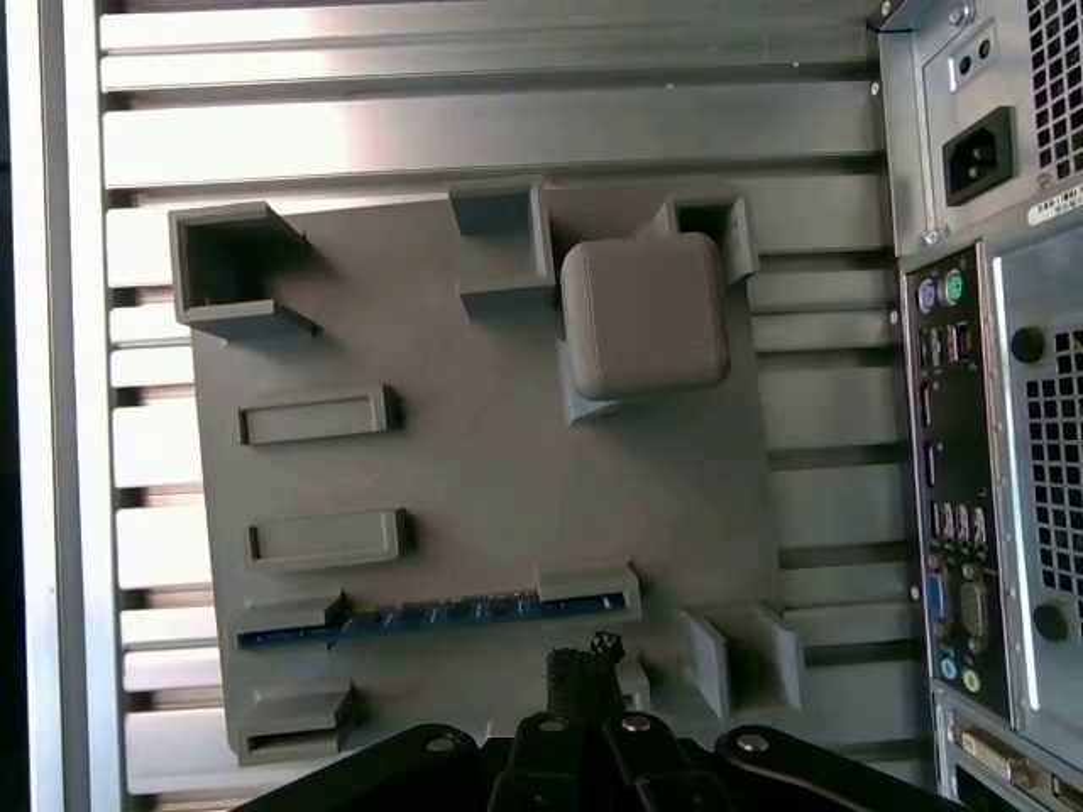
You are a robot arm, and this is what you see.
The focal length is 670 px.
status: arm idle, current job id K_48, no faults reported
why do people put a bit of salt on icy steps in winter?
salt lowers the freezing point of water, so it helps the ice melt.
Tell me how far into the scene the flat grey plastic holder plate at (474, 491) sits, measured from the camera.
Approximately 257 mm.
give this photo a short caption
gripper over a grey parts holder
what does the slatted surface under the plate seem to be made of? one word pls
metal
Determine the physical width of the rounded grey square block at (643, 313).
Approximately 29 mm.
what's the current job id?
the current job id is K_48.
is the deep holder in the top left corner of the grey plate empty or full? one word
empty
